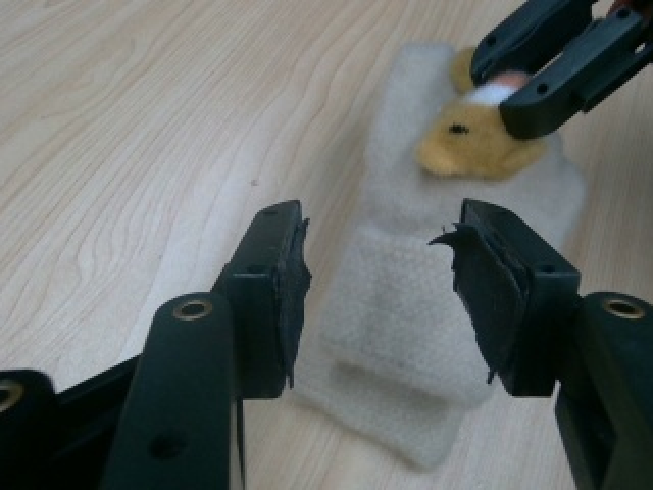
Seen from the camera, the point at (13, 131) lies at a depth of 24.5 cm.
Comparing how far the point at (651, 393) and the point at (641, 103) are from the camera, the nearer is the point at (651, 393).
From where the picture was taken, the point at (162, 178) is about 24.1 cm away.
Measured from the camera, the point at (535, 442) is 19.5 cm away.
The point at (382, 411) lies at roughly 18.0 cm from the camera.
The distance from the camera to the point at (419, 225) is 15.4 cm.
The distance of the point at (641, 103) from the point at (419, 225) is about 26.0 cm.
